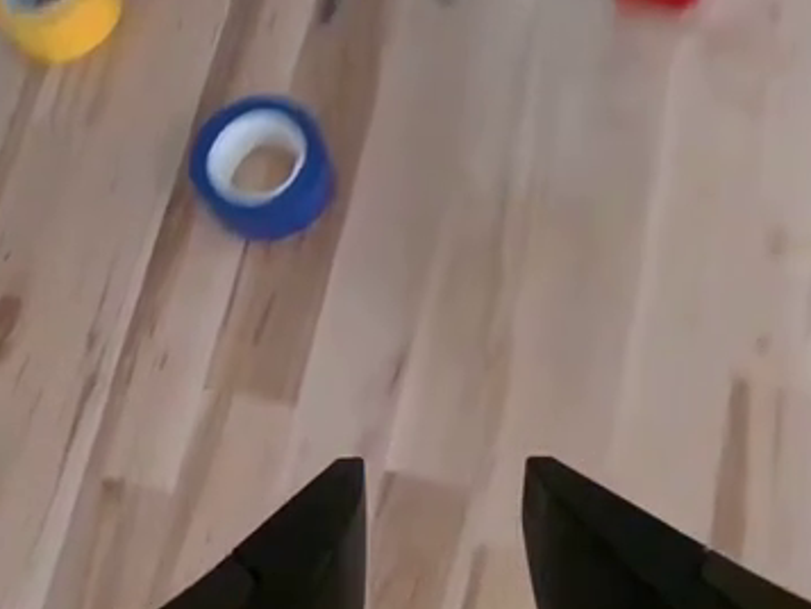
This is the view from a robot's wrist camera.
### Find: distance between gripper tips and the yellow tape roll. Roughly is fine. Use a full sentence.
The gap between the jaw tips and the yellow tape roll is about 362 mm.

